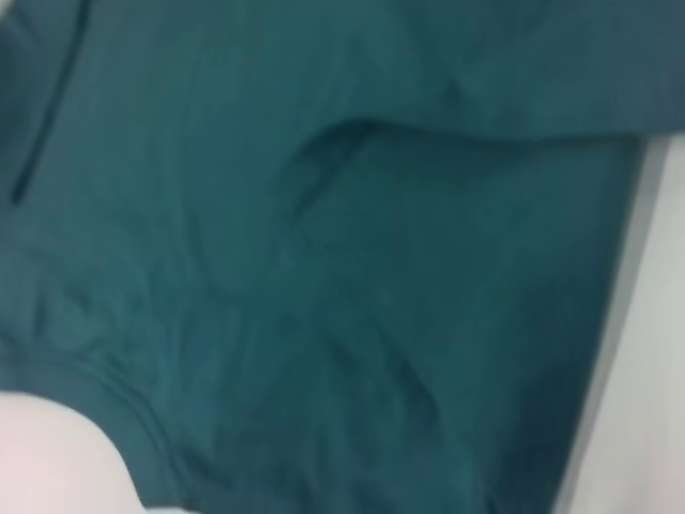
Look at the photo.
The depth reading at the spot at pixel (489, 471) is 23 centimeters.
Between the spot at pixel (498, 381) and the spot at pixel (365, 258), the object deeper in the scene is the spot at pixel (365, 258).
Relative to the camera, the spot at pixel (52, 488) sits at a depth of 34 centimeters.
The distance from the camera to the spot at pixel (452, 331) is 25 centimeters.
